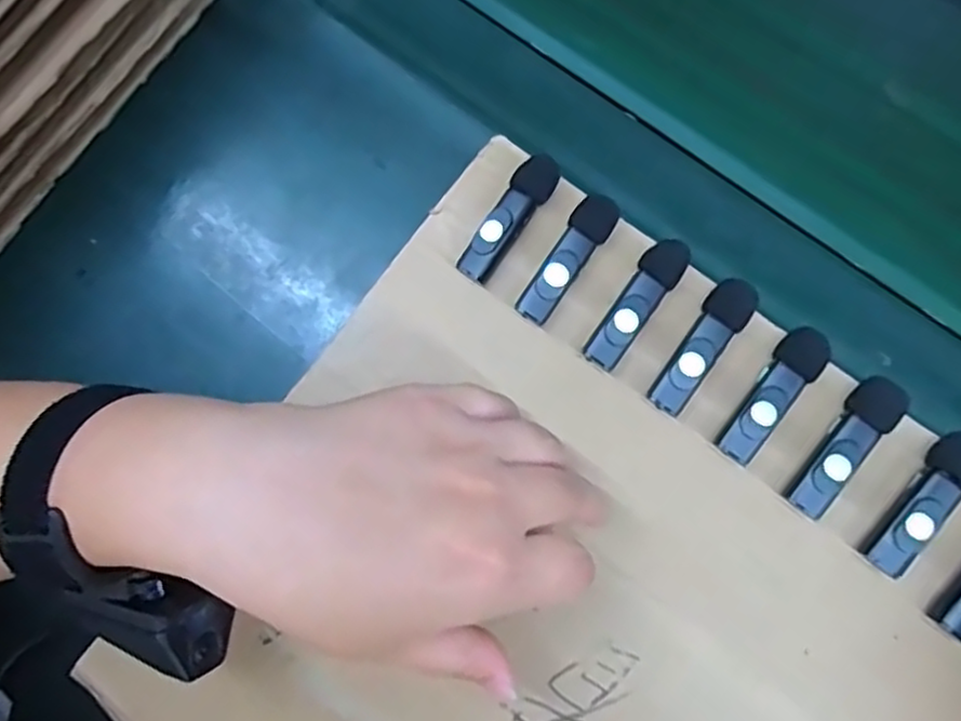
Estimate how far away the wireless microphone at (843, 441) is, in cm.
29.9
